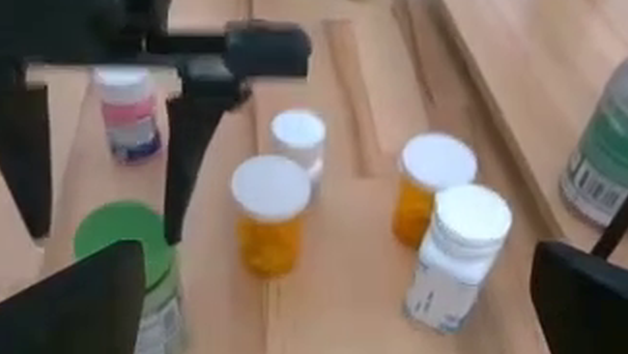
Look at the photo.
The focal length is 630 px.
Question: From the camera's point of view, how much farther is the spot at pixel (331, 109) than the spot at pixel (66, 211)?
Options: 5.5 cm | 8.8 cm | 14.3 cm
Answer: 8.8 cm

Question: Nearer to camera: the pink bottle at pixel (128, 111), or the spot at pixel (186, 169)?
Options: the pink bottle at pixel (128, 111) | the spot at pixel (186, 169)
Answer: the spot at pixel (186, 169)

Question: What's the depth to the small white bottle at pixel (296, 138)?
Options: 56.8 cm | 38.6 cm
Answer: 38.6 cm

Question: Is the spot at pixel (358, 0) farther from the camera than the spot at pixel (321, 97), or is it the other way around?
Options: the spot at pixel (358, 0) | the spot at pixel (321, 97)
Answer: the spot at pixel (358, 0)

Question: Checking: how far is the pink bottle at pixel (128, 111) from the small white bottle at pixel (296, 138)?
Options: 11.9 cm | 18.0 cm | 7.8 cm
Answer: 11.9 cm

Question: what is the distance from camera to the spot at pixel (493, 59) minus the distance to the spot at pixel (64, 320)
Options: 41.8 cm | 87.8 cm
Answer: 41.8 cm

